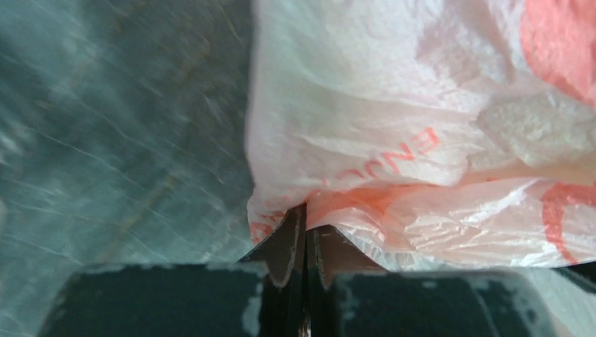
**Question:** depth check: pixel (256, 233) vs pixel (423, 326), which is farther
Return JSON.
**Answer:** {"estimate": "pixel (256, 233)"}

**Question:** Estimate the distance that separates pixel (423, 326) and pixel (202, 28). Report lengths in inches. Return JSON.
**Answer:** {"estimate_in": 5.1}

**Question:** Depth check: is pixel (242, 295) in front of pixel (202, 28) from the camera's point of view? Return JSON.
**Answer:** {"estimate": true}

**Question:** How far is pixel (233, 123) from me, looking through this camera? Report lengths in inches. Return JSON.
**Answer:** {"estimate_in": 5.8}

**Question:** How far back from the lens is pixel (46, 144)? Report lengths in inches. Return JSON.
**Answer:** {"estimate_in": 4.6}

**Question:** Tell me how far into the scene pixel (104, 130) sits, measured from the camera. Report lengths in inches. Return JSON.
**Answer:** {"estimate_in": 4.8}

